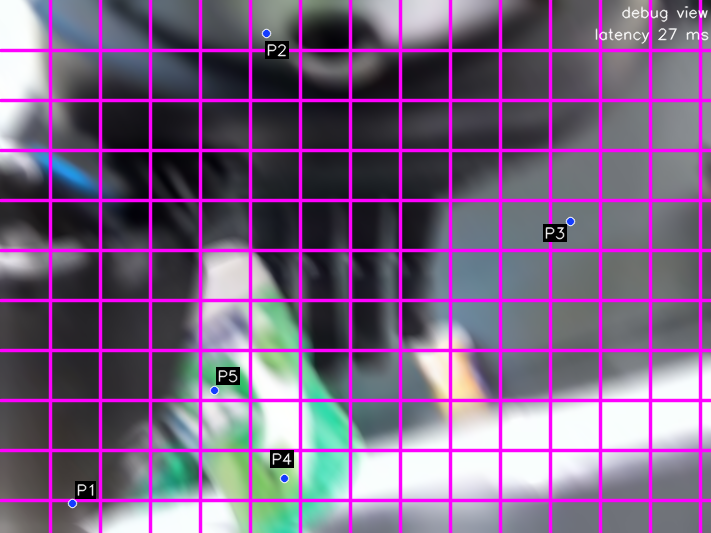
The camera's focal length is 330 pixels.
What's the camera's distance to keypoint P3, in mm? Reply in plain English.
Keypoint P3 lies at roughly 420 millimeters from the camera.
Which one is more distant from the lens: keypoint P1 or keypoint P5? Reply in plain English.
Between keypoint P1 and keypoint P5, the more distant from the lens is keypoint P5.
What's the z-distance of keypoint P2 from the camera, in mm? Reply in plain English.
Keypoint P2 sits 43 millimeters from the camera.
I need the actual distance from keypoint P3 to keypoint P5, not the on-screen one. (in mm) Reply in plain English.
Between keypoint P3 and keypoint P5, the distance is 465 millimeters.
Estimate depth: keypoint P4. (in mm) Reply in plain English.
Seen from the camera, keypoint P4 lies at a depth of 85 millimeters.
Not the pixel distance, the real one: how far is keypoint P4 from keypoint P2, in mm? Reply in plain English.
The actual distance between keypoint P4 and keypoint P2 is close to 92 millimeters.
